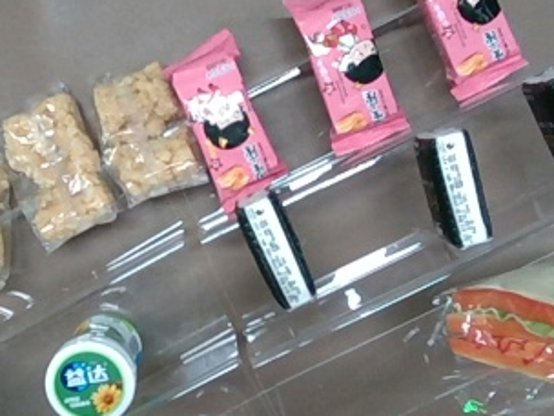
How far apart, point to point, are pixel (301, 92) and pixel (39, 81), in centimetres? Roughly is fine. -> About 22 centimetres, straight-line.
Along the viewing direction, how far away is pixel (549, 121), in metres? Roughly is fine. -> Depth: 0.49 metres.
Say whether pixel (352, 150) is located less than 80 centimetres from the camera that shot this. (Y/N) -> Y
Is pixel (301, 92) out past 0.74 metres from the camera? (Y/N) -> N
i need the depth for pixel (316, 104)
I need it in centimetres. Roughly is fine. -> I'd say 59 centimetres.
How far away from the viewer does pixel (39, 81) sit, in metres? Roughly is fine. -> It's roughly 0.57 metres from the lens.
